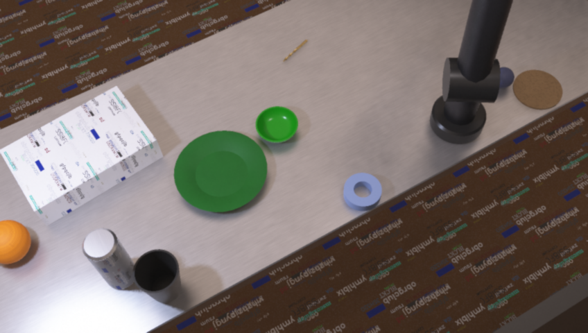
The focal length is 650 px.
**What's the distance from my viewpoint to the box at 81,155?**
1133 mm

**Distance of the bowl at 277,124 from camera < 900 mm? (yes/no)**
no

**Depth estimate for the plate at 220,171, please.**
1172 mm

**Judge whether the surface at 101,165 lies more than 2000 mm away from the camera. (yes/no)**
no

**How far into the scene is the ball at 506,77, counting from the camera?**
1218 mm

**camera to the surface at 4,229 distance pls**
1058 mm

**please estimate depth for the surface at 57,218**
1134 mm

